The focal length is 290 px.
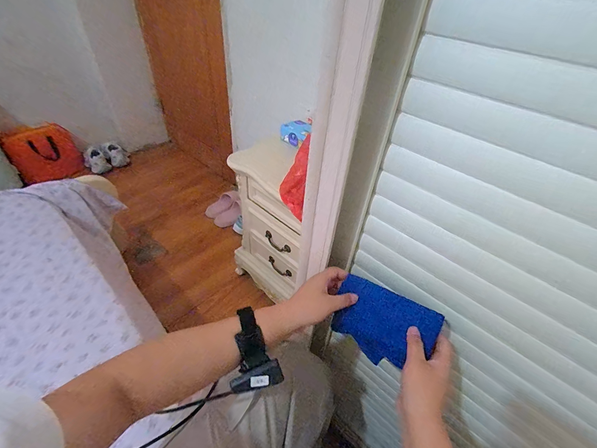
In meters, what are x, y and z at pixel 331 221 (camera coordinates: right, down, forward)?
(0.051, -0.003, 0.445)

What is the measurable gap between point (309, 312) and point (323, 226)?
13.5 cm

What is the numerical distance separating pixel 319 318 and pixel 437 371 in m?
0.176

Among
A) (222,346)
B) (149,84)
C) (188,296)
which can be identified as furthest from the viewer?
(149,84)

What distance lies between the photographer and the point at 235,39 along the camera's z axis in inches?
50.74

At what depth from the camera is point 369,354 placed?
0.469 meters

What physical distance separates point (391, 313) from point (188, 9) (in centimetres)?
152.5

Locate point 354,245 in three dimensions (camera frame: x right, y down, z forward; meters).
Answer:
(0.102, 0.040, 0.529)

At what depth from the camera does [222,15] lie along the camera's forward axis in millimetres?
1237

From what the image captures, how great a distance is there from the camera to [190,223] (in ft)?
5.335

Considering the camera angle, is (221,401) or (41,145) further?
(41,145)

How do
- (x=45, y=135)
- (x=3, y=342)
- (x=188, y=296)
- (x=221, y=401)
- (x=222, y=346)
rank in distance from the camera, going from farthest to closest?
(x=45, y=135) → (x=188, y=296) → (x=3, y=342) → (x=221, y=401) → (x=222, y=346)

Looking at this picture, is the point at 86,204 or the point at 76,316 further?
the point at 86,204

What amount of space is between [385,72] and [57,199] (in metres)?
1.221

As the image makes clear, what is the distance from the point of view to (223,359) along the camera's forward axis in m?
0.405

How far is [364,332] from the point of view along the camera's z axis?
0.477 metres

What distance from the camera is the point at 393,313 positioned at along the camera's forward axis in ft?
1.526

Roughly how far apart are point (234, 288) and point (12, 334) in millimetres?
830

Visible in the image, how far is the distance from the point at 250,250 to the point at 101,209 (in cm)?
61.1

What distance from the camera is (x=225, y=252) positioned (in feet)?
5.183

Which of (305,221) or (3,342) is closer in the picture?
(305,221)

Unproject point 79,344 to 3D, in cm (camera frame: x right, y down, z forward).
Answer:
(-49.7, 27.4, 65.9)

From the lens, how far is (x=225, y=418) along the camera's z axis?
0.442 meters
